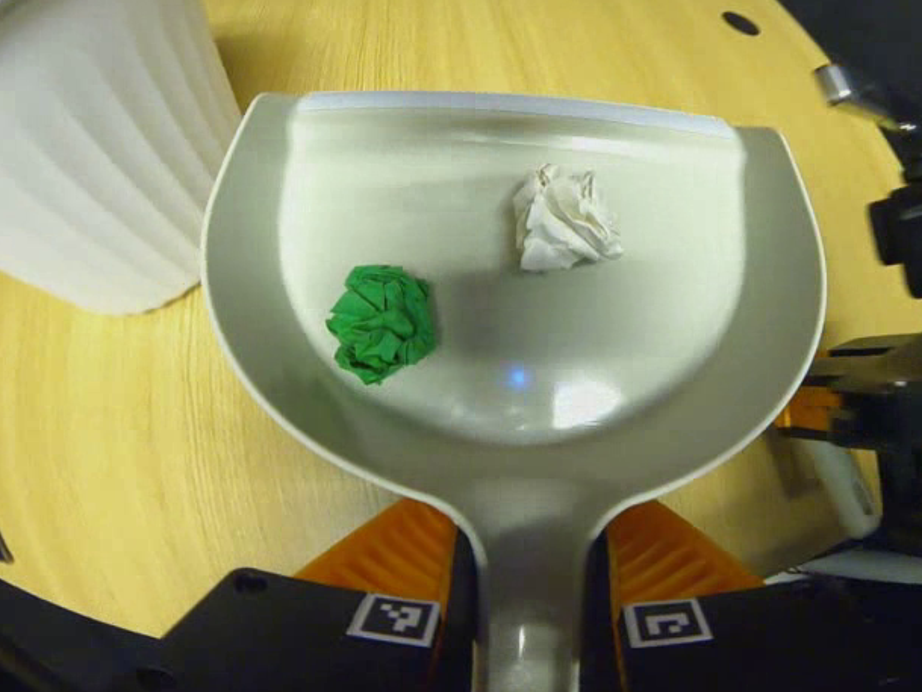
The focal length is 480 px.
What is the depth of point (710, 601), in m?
0.065
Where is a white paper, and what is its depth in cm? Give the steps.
Pixel: (566, 224)
Opposite edges: (516, 224), (606, 206)
Size in pixels = √((606 - 516)² + (224 - 206)²) = 92 px
True size ≈ 3.2 cm
Depth = focal length · true size / size in pixels = 480 · 3.2 / 92 = 16.7 cm
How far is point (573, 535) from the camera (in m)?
0.103
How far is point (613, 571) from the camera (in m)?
0.085
